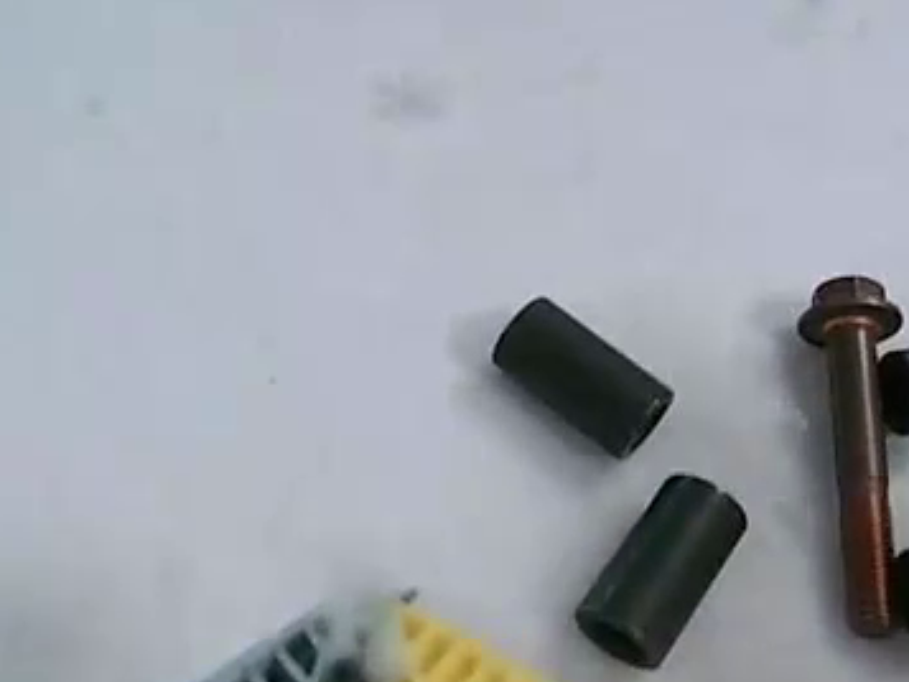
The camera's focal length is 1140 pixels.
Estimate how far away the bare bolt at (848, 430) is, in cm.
23.4
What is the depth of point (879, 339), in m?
0.243
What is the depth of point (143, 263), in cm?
25.5
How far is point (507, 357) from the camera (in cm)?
23.0
